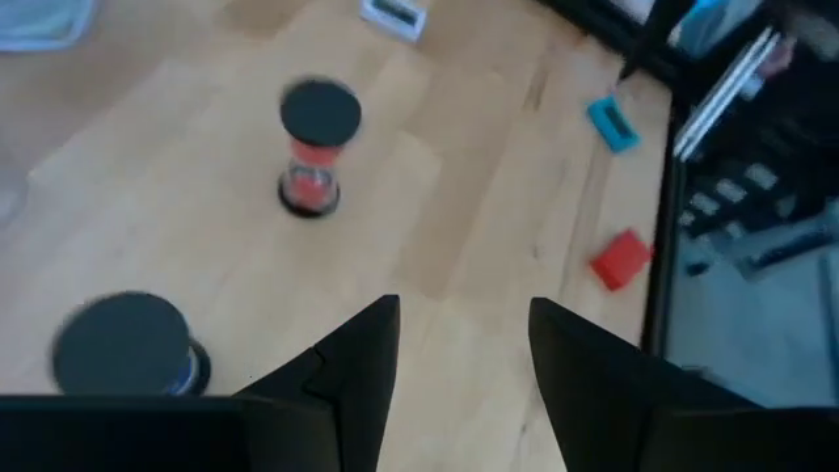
Does the small hourglass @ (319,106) have to be pushed rightward to align with the gripper, assuming the gripper remains in place? Answer: Yes
Which vertical direction in the frame moves the gripper toward the small hourglass? Answer: up
left or right: which way should the red plug block @ (619,262) move to be centred horizontally in the shot? Answer: left
Relative to the small hourglass, is the red plug block @ (619,262) farther from or closer to the camera? Answer: farther
